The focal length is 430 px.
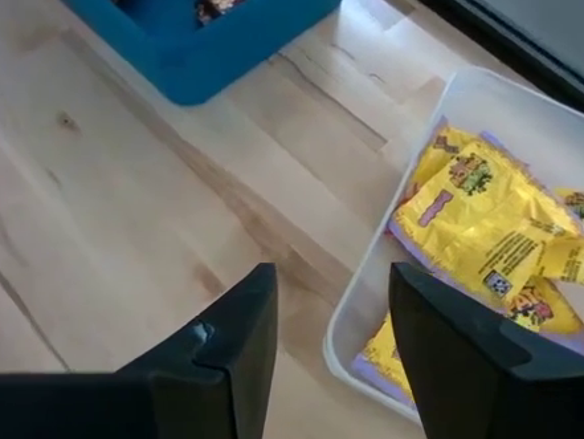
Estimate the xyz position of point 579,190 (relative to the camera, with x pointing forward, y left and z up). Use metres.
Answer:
(0.253, -0.173, 0.017)

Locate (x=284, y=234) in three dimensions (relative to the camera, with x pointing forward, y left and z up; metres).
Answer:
(0.261, 0.005, -0.009)

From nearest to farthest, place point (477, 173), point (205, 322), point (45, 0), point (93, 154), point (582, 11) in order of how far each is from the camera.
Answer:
1. point (205, 322)
2. point (477, 173)
3. point (93, 154)
4. point (45, 0)
5. point (582, 11)

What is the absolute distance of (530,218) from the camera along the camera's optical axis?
22.7cm

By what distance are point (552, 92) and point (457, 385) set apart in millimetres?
315

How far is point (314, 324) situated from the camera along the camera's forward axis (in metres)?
0.241

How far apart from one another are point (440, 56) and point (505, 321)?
0.989ft

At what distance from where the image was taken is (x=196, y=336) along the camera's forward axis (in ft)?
0.226

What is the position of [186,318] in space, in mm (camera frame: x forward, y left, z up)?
(238, 58, -54)

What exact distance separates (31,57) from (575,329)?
376mm

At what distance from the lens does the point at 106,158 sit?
274mm

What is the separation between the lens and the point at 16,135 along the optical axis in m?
0.276

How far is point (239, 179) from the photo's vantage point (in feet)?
0.899

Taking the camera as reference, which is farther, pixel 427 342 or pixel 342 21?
pixel 342 21

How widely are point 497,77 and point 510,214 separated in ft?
0.250

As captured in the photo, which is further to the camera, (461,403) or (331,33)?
(331,33)

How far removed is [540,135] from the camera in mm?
245

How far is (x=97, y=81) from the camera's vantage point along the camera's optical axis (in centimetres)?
29.7

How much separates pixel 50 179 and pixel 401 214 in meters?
0.212

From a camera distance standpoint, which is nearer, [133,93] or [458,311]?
[458,311]

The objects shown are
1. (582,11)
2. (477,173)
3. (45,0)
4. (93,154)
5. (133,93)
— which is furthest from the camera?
(582,11)

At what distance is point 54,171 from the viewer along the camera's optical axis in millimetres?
268

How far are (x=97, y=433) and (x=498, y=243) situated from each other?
0.749 ft
